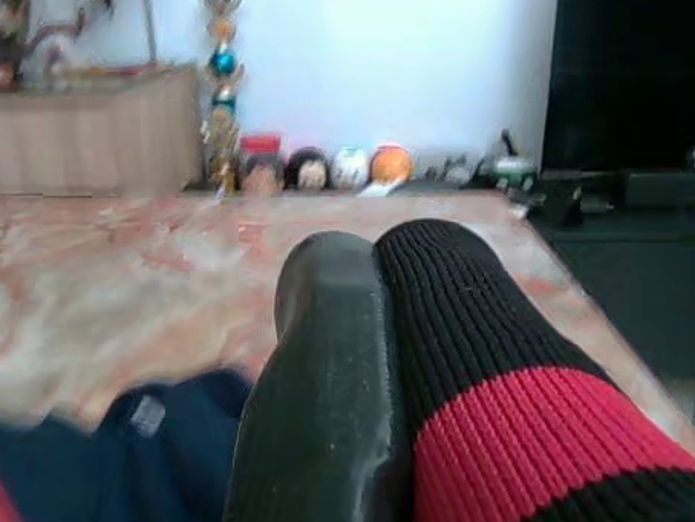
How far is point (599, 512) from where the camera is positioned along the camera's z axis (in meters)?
0.064

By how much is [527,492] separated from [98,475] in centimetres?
33.1

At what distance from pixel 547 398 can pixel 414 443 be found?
0.052 ft

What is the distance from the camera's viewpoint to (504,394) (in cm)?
6.9

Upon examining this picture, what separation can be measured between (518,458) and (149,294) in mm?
620

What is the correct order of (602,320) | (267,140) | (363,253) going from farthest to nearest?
(267,140) > (602,320) > (363,253)

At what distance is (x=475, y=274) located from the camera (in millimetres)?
81

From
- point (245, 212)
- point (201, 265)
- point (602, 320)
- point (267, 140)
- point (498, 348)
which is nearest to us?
point (498, 348)

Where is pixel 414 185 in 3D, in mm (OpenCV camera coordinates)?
(147, -168, 1370)

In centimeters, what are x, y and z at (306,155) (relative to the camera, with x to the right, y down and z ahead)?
(-10.1, -26.1, 151.3)

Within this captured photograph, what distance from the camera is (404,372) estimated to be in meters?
0.070

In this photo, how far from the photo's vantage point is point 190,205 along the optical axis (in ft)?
3.063

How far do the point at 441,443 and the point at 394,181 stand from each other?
1391 mm

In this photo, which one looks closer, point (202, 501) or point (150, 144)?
point (202, 501)

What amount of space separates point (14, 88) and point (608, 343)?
0.989 m

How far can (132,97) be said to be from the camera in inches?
41.30

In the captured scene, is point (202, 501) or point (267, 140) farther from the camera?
point (267, 140)

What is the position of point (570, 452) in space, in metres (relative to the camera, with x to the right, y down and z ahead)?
(0.025, 0.021, 0.070)

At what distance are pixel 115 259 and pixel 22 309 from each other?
0.142 m

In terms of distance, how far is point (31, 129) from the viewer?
97.7cm

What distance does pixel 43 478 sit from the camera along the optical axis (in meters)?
0.334

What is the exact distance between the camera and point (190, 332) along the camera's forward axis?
56.7 centimetres

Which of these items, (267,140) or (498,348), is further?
(267,140)
